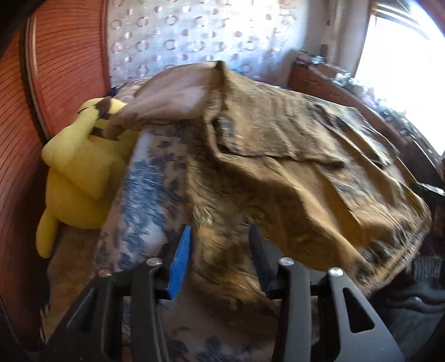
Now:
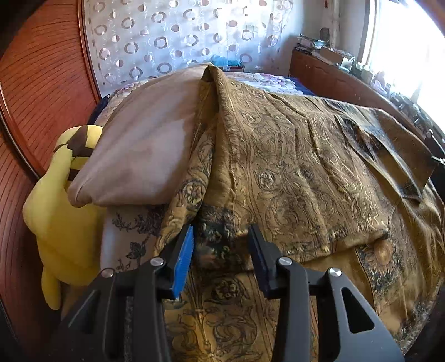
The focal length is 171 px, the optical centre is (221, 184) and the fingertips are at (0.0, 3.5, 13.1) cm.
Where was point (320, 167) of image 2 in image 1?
[288, 121]
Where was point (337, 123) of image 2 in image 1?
[306, 105]
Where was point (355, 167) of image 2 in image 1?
[317, 128]
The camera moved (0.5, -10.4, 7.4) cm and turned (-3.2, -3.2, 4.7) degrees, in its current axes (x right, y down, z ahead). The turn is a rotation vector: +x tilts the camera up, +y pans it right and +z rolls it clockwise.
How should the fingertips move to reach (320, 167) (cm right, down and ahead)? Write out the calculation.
In image 1: (288, 121)
Lens distortion: too large to triangulate
Estimated depth ≈ 15.6 cm
Right of the camera ≈ 10.4 cm
Down from the camera ≈ -1.7 cm
From the fingertips = (right, down, depth) − fingertips = (10.4, -1.7, 15.6) − (0.0, 3.5, 13.1) = (10.4, -5.2, 2.5) cm
Is that point where the fingertips would close? no
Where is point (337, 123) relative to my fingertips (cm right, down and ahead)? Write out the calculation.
In image 1: (306, 105)
Lens distortion: too large to triangulate
Estimated depth ≈ 21.0 cm
Right of the camera ≈ 18.2 cm
Down from the camera ≈ -9.6 cm
From the fingertips = (right, down, depth) − fingertips = (18.2, -9.6, 21.0) − (0.0, 3.5, 13.1) = (18.2, -13.1, 7.9) cm
Is that point where the fingertips would close? no
